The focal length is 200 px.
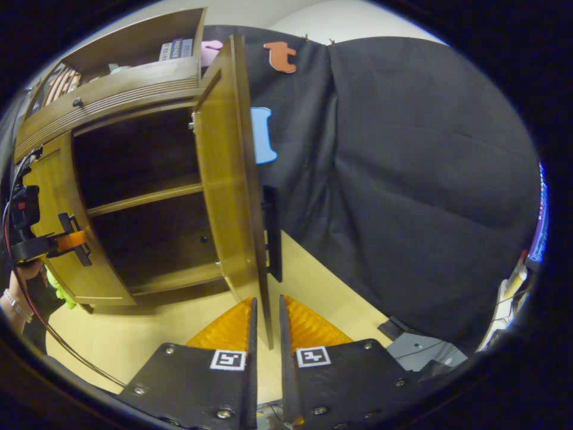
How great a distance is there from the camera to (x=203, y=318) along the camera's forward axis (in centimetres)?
42.5

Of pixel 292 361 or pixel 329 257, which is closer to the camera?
pixel 292 361

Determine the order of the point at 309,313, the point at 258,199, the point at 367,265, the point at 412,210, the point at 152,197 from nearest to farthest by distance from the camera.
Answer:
the point at 309,313
the point at 258,199
the point at 152,197
the point at 412,210
the point at 367,265

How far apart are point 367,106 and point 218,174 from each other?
832mm

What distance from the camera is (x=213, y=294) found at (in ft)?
1.715

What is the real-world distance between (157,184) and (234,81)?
487 millimetres

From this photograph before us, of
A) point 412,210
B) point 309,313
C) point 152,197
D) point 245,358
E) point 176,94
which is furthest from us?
point 412,210

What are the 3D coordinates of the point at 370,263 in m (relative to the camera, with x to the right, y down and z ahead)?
(0.453, 0.281, 0.919)

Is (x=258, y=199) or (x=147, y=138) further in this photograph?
(x=147, y=138)

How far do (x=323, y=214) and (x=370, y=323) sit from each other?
75.2cm

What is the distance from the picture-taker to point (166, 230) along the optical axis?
2.188 ft

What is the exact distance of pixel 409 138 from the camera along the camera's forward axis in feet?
1.940

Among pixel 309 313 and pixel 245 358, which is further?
pixel 309 313

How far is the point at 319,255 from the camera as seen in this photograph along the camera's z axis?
1166 millimetres

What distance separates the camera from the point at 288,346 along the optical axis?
7.3 centimetres

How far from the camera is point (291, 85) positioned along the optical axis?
29.43 inches

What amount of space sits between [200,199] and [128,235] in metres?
0.361

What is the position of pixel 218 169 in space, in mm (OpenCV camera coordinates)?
(-84, -65, 222)

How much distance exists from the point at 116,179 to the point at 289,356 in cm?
75.0

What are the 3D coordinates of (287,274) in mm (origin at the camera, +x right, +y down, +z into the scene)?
(8, 222, 607)

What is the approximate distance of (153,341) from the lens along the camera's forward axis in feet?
1.016

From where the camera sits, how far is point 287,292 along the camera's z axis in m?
0.523

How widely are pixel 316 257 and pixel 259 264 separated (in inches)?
40.97
